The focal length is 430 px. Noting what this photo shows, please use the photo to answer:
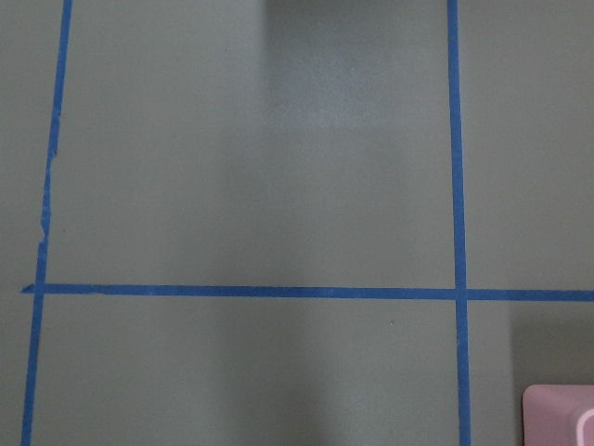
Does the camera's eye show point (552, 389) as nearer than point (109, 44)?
Yes

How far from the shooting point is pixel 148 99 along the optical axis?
1.428 feet

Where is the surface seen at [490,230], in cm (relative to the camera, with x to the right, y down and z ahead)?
(17.8, 0.9, 39.8)

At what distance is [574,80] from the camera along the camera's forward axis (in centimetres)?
41.0

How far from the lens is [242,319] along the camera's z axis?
1.323 ft

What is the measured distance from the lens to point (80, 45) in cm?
44.8

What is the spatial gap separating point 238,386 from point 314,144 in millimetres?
239

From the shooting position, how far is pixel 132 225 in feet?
1.381

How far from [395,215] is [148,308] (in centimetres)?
25.1

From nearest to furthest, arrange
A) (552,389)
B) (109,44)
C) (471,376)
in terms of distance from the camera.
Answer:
(552,389) < (471,376) < (109,44)

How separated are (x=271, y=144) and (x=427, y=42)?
184mm

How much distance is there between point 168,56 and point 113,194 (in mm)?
152

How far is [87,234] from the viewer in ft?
1.386

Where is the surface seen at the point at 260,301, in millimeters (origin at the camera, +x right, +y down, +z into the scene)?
(-36, 75, 404)

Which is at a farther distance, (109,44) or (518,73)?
(109,44)

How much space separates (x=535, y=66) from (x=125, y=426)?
1.699 ft

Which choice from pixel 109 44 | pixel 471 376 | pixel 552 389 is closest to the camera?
pixel 552 389

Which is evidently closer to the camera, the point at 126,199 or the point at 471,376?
the point at 471,376

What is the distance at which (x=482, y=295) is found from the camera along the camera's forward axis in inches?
15.42

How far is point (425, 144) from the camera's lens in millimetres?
412

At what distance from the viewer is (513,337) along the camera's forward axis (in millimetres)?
386

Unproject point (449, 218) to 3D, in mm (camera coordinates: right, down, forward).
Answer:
(142, -3, 402)

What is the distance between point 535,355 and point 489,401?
0.193ft
